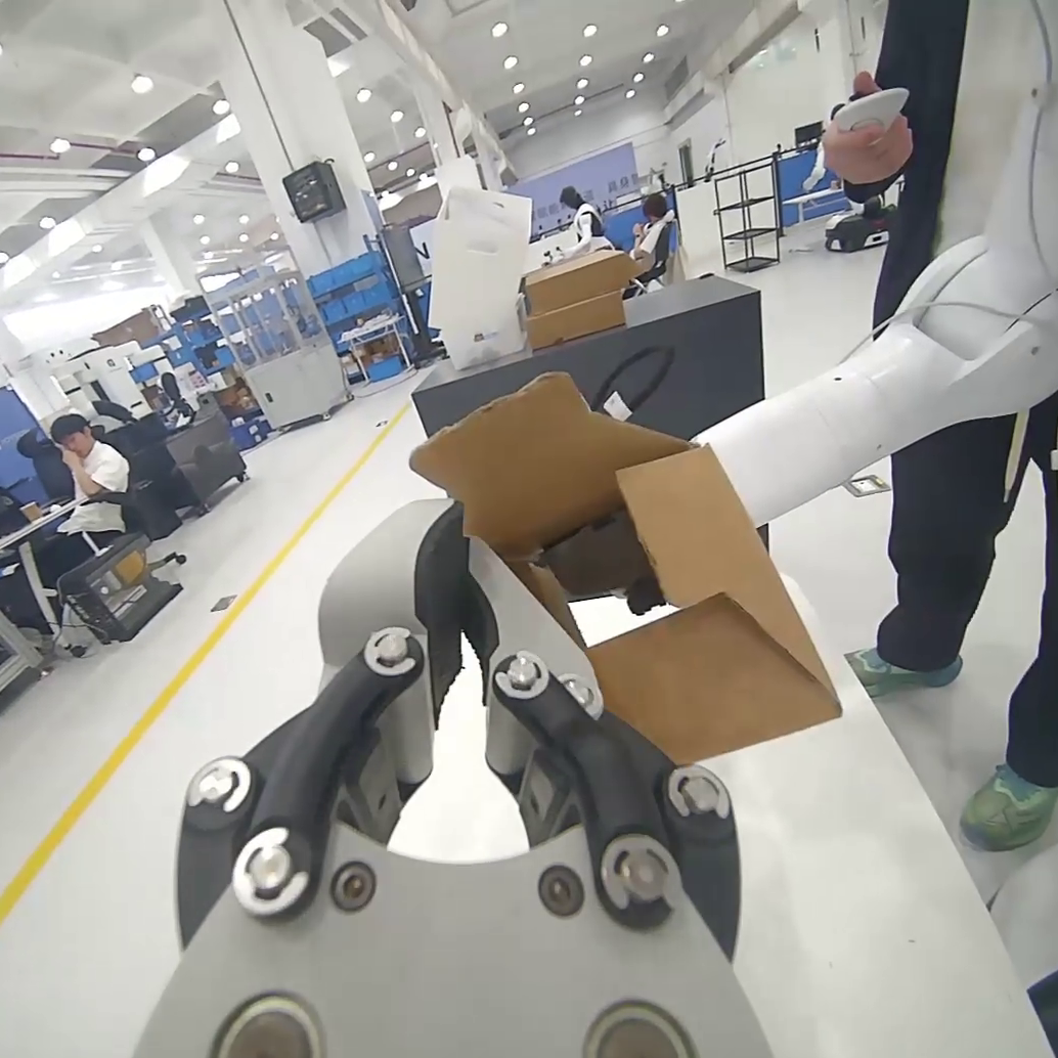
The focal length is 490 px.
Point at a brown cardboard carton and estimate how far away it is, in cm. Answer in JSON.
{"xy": [602, 313], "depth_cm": 102.6}
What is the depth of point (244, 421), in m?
5.745
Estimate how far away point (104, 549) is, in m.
2.644
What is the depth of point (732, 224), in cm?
535.8
